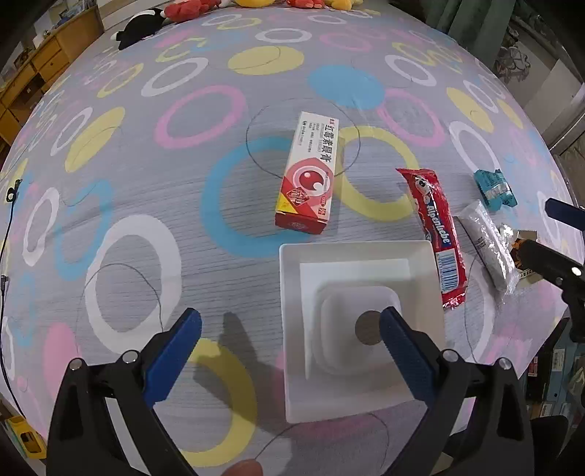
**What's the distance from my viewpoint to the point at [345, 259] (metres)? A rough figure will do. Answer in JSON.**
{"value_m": 0.15}

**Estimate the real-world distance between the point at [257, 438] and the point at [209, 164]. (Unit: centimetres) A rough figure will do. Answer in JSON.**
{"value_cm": 21}

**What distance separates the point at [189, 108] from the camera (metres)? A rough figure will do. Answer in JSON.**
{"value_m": 0.20}

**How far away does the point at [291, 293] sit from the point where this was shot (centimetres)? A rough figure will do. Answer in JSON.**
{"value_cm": 14}

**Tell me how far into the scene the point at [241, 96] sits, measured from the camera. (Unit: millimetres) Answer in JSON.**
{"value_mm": 202}

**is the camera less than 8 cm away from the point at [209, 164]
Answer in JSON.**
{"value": false}

